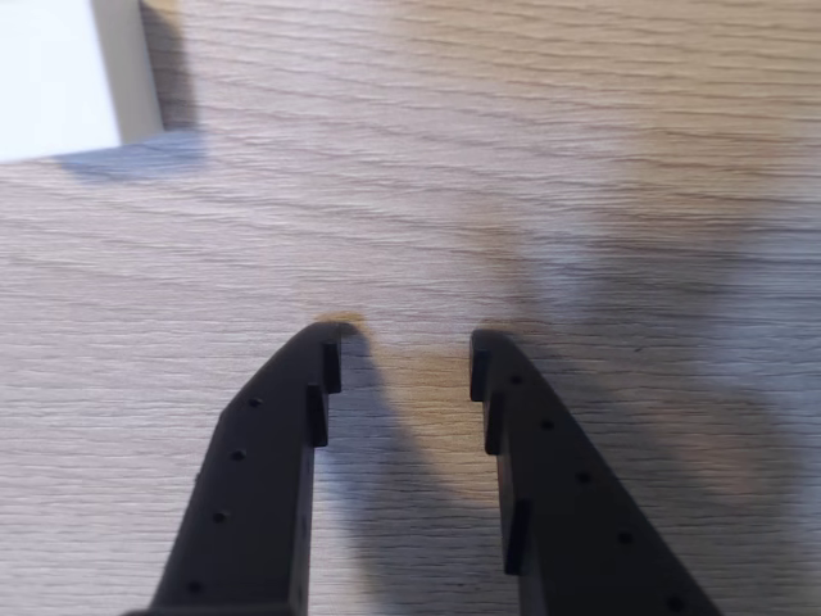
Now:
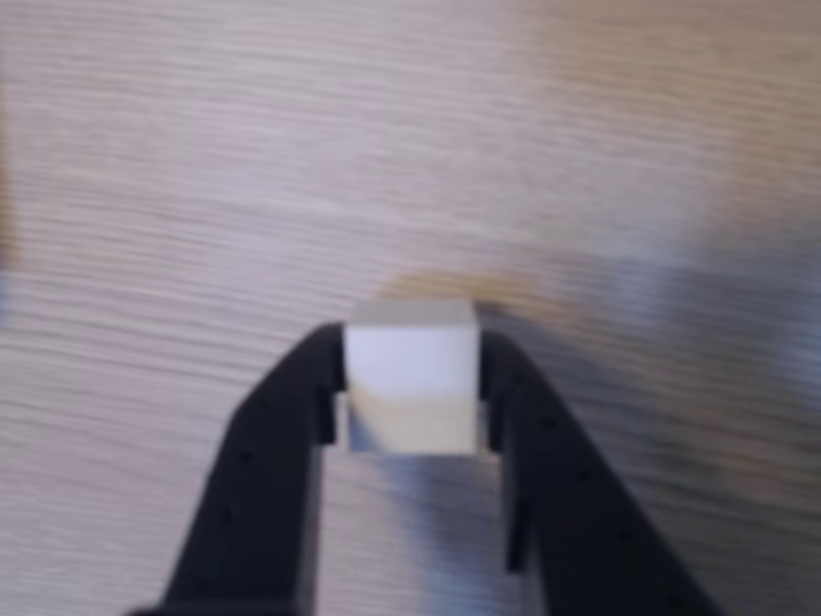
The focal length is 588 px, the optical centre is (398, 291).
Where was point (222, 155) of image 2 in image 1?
out of view
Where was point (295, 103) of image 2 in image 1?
out of view
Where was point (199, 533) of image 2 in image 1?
on the gripper
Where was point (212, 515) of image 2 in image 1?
on the gripper
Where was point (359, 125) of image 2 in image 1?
out of view
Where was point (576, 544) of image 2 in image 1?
on the gripper
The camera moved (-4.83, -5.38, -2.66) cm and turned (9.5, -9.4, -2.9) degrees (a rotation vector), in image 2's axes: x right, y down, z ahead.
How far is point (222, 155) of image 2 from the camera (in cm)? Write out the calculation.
In image 1: out of view, so can't triangulate
Depth by eye: about 12.9 cm
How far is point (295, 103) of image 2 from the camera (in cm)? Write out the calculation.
In image 1: out of view, so can't triangulate
Depth by eye: about 12.5 cm
